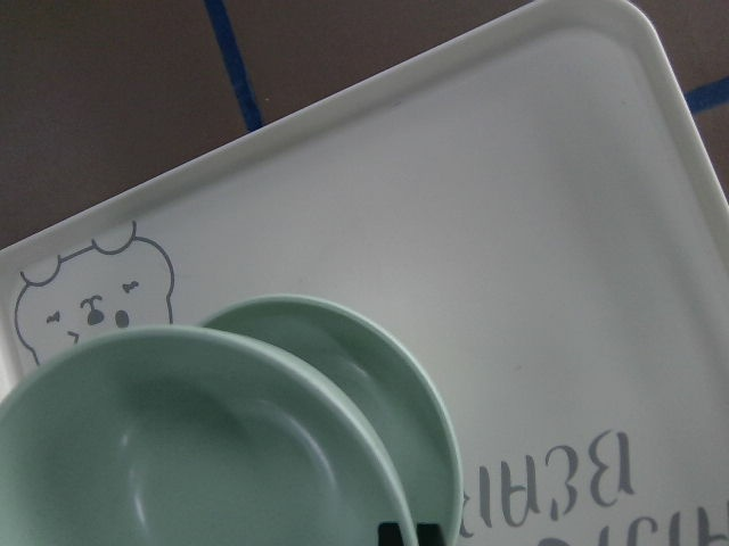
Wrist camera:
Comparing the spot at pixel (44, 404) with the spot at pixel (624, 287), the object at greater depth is the spot at pixel (624, 287).
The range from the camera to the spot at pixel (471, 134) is 23.9 centimetres.
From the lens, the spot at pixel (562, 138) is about 22.8 centimetres away.
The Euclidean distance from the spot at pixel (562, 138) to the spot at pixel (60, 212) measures 27.3 centimetres.
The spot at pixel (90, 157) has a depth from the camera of 29.8 centimetres.
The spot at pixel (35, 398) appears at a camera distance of 17.9 centimetres.
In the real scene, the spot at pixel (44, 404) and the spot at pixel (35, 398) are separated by 0.3 centimetres, point to point.
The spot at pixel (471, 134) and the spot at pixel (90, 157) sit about 21.2 centimetres from each other.
